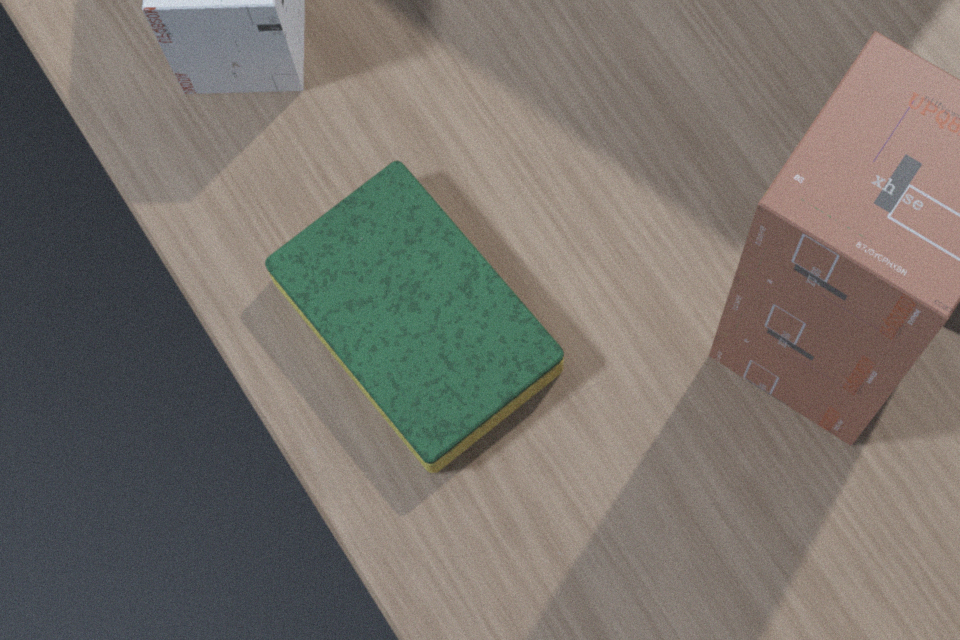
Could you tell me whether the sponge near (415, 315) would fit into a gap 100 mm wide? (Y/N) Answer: Y
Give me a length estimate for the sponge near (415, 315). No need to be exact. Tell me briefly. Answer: About 116 mm, I think.
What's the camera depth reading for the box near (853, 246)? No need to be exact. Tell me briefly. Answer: Around 569 mm.
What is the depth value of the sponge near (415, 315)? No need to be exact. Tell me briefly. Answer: Roughly 740 mm.
